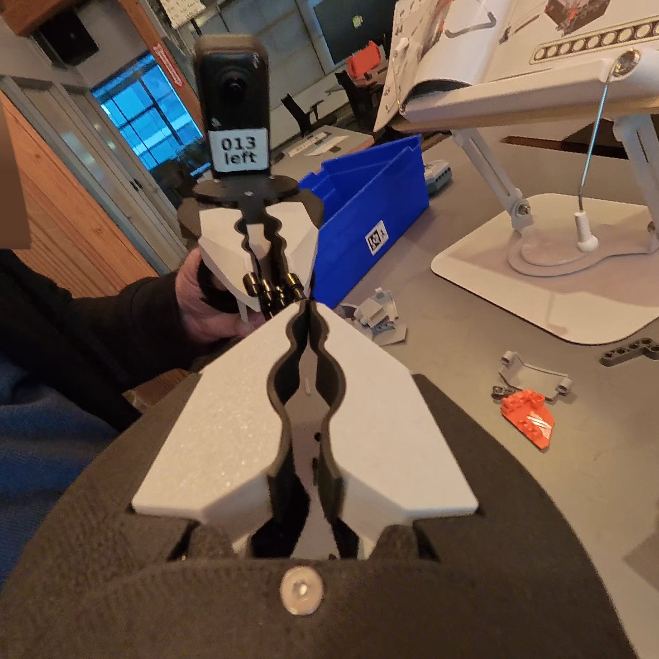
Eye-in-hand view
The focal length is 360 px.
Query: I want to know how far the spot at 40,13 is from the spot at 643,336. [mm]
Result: 5797
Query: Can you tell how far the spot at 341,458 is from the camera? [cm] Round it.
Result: 7
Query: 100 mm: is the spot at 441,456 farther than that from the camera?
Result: No.
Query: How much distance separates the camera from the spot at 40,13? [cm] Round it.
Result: 373
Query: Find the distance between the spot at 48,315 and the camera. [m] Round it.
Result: 0.32
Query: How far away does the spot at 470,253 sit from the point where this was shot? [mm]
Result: 439
